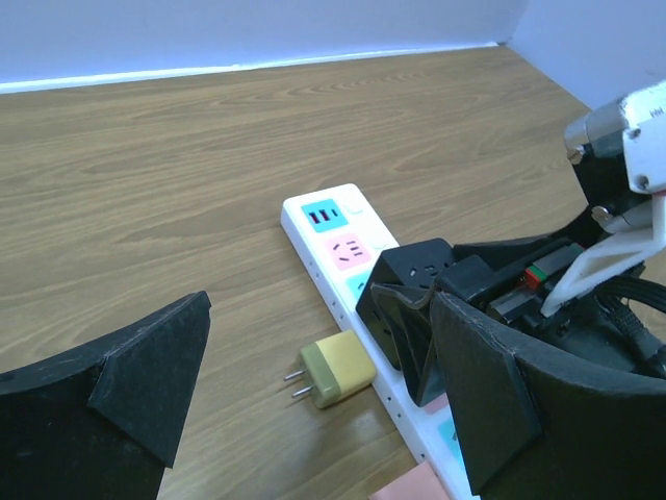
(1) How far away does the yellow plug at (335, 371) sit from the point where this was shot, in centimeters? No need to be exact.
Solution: 28 centimeters
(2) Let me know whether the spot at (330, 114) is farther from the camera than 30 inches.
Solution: No
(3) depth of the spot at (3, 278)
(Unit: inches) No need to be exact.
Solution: 12 inches
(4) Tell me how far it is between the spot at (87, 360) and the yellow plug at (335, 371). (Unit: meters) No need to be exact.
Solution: 0.21 meters
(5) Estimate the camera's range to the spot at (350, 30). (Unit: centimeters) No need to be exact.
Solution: 60 centimeters
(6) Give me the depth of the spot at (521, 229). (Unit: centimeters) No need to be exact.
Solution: 45 centimeters
